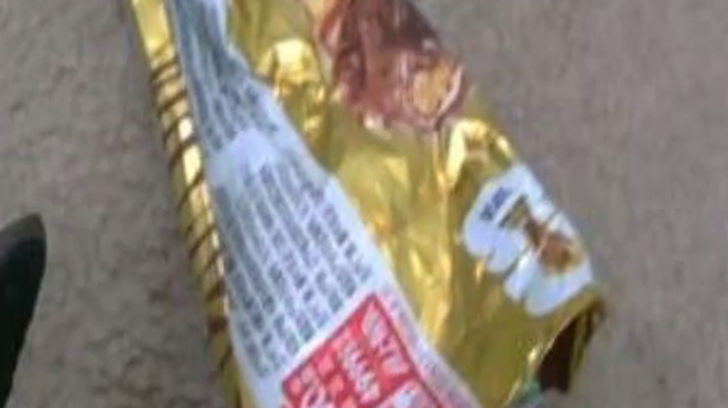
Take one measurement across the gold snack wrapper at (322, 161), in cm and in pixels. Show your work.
True span ~ 6.7 cm
Edges: (179, 205), (488, 112)
Span in the image = sqrt((488 - 179)**2 + (205 - 112)**2) = 323 px
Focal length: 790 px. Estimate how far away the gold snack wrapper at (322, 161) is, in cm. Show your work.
Depth = focal length * true span / span in the image = 790 * 6.7 / 323 = 16.4 cm
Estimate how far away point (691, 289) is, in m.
0.197
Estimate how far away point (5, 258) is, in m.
0.106
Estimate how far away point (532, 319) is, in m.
0.142
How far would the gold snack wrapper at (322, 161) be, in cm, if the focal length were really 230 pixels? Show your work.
Depth = focal length * true span / span in the image = 230 * 6.7 / 323 = 4.8 cm
